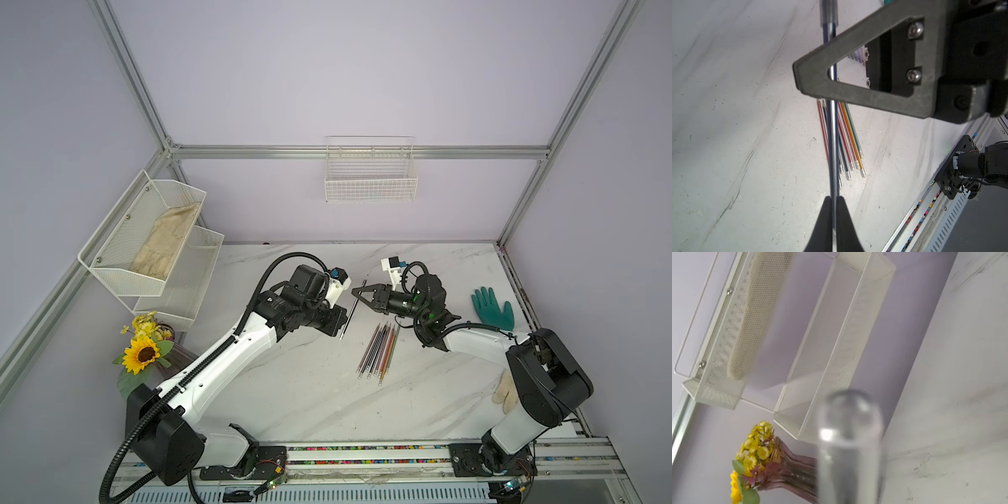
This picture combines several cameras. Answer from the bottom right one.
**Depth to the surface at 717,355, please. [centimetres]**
47.9 centimetres

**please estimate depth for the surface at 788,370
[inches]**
25.2 inches

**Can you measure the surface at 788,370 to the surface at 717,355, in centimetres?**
18.3 centimetres

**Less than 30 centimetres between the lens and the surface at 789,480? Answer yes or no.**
no

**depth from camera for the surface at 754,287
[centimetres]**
48.6 centimetres

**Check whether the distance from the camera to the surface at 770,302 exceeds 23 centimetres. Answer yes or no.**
yes

